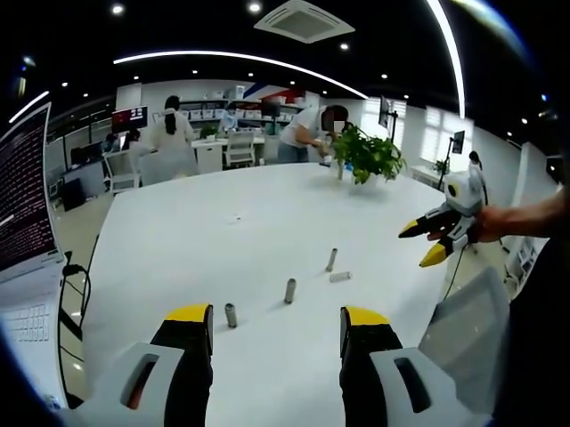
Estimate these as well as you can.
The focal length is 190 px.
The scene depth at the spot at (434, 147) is 11.9 ft.
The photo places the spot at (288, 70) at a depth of 14.5 ft.
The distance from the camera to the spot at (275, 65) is 13.4 ft.
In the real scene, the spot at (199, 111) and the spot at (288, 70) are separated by 9.7 ft, point to point.
